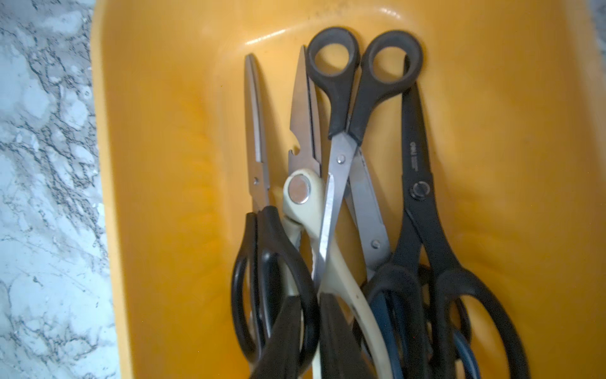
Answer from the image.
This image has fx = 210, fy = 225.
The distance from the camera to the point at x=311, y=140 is 124 millimeters.
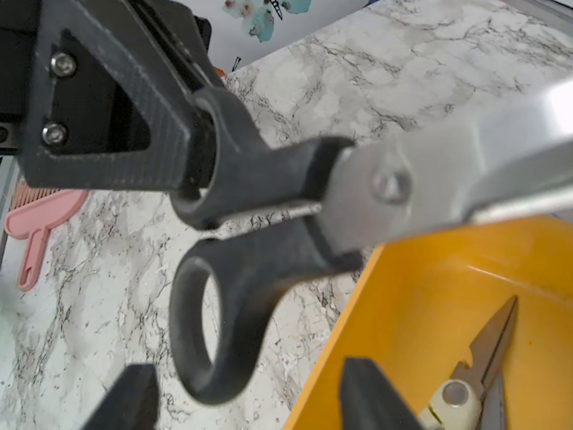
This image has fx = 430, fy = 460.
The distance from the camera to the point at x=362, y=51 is 565 millimeters.
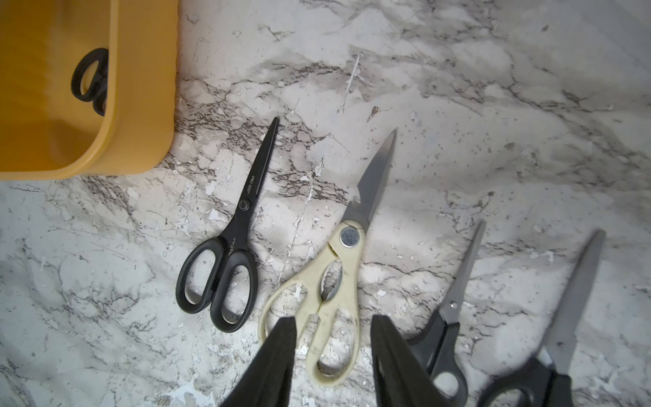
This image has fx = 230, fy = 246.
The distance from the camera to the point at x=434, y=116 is 180 millimeters.
